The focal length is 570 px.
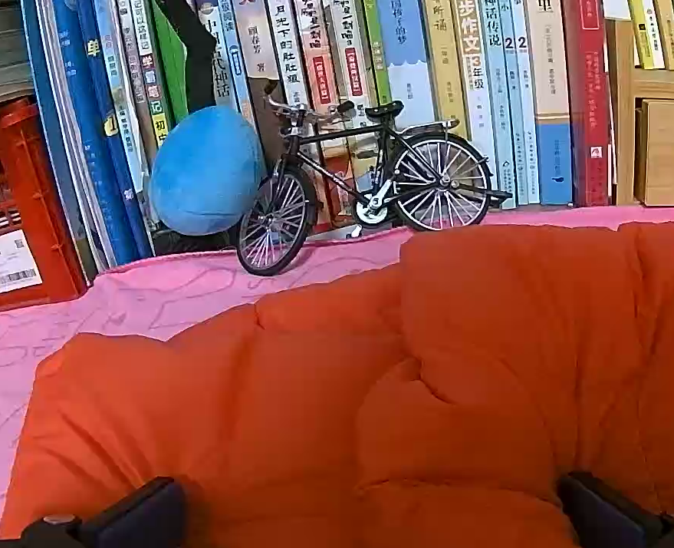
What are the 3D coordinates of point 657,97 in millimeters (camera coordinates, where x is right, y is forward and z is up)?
(189, 295, 112)

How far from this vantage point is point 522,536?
0.10 meters

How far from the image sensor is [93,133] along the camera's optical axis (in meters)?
0.34

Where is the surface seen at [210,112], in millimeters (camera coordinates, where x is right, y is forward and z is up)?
(-74, 319, 95)

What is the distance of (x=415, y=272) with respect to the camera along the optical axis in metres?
0.16

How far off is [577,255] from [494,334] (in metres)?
0.04

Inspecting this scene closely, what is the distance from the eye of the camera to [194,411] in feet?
0.47

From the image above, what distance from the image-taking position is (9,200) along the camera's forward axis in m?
0.34

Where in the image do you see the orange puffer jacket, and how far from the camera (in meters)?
(646, 374), 0.132 meters

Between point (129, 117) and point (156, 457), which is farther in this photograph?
point (129, 117)

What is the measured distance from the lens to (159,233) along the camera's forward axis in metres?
0.37

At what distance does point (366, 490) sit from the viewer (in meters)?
0.11

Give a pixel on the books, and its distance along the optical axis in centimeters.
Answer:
(454, 28), 34.0 centimeters

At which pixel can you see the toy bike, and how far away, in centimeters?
(369,182), 35.7 centimeters

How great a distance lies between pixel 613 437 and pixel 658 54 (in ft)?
1.09

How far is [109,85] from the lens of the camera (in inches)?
12.86

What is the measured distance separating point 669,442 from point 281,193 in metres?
0.26

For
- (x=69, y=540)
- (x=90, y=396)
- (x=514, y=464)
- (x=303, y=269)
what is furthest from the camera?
(x=303, y=269)

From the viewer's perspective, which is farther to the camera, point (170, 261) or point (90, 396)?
point (170, 261)

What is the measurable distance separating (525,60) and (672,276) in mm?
235
